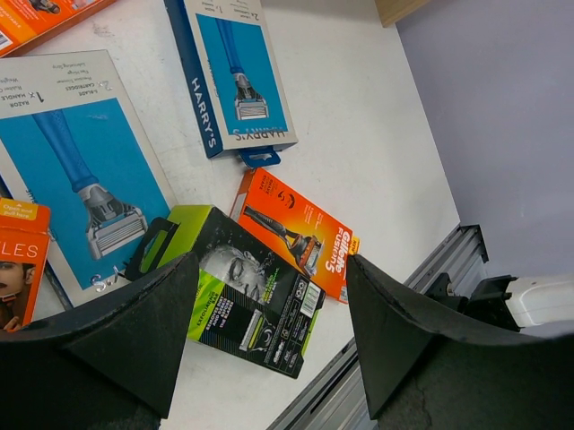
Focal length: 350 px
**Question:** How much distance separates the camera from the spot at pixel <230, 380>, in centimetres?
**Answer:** 36.1 cm.

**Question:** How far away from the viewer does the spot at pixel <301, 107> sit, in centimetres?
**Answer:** 49.9 cm.

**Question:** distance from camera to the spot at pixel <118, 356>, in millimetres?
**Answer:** 80 mm.

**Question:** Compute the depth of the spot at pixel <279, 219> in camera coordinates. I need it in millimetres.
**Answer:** 406 mm.

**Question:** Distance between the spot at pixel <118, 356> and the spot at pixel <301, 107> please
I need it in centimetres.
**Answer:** 46.5 cm.

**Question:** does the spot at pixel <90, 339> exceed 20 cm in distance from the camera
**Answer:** Nope.

